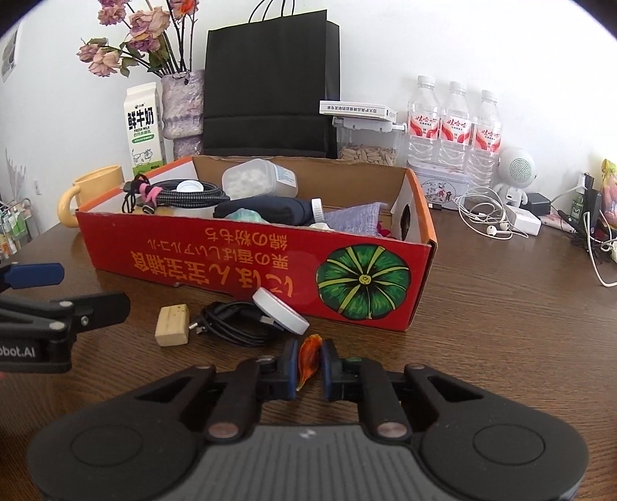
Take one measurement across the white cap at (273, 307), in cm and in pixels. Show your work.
Real span ~ 3.9 cm
Edge pixels: (254, 292), (305, 331)
Span in the image = sqrt((305 - 254)**2 + (331 - 292)**2) = 64 px
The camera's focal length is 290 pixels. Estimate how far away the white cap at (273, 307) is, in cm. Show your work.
Depth = focal length * real span / span in the image = 290 * 3.9 / 64 = 17.7 cm
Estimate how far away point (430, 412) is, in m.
0.06
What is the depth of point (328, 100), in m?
0.42
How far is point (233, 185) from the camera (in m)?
0.32
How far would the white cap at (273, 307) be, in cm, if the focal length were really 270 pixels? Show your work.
Depth = focal length * real span / span in the image = 270 * 3.9 / 64 = 16.5 cm
